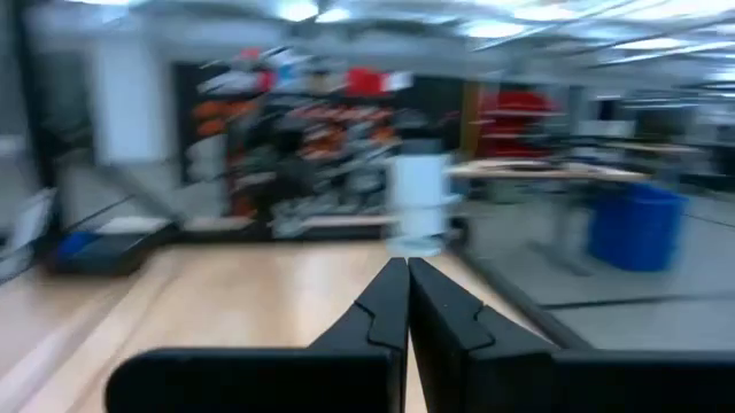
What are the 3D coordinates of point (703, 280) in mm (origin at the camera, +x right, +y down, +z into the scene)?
(2419, 520, 2675)

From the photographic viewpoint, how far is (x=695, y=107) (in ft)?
15.592

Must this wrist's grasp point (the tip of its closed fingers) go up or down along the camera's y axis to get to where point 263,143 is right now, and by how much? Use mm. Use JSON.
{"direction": "up", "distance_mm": 127}

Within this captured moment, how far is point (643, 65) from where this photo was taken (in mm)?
4670

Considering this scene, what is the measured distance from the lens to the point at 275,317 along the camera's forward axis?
1.585ft

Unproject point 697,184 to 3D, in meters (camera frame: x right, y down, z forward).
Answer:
(4.304, -0.323, 4.841)

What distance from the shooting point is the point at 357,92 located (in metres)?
2.199

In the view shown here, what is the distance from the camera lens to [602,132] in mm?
4624

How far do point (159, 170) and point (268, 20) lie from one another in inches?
76.98

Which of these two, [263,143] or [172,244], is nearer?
[263,143]

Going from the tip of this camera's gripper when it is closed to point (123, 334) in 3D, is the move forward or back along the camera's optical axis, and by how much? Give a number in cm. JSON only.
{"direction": "forward", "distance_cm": 32.6}

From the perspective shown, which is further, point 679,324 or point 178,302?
point 679,324

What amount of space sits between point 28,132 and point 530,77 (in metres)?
4.986

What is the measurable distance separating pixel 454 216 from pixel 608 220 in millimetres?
2696

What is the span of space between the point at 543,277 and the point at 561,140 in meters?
1.767

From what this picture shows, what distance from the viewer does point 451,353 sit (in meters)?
0.064

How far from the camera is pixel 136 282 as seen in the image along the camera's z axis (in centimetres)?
56.2

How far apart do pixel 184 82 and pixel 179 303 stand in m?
3.742

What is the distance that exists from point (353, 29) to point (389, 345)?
4596 mm

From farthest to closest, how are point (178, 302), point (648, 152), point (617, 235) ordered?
1. point (648, 152)
2. point (617, 235)
3. point (178, 302)

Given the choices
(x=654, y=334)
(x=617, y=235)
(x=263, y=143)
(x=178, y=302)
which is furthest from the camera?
(x=617, y=235)

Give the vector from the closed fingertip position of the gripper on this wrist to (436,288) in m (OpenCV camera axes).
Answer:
(0.004, -0.001, -0.027)

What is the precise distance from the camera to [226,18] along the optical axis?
3838 millimetres

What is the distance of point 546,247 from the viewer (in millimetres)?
3229

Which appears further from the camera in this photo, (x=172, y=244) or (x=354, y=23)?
(x=354, y=23)

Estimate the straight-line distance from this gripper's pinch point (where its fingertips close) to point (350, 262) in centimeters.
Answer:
57.0

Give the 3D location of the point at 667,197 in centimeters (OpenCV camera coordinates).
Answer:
(218.5, -7.9, 270.4)
